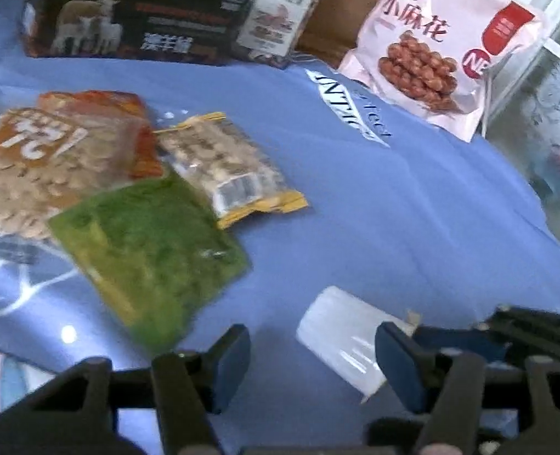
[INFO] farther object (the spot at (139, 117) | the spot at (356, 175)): spot at (356, 175)
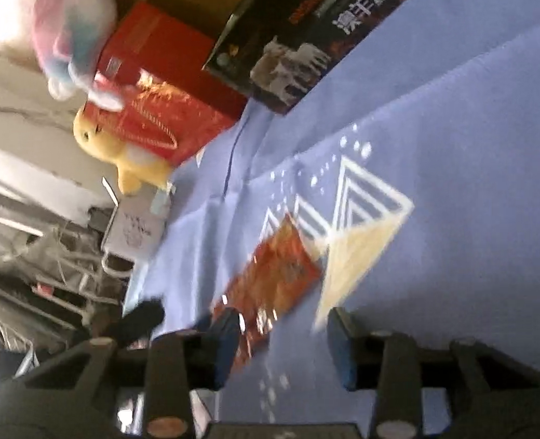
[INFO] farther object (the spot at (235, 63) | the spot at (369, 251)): spot at (235, 63)
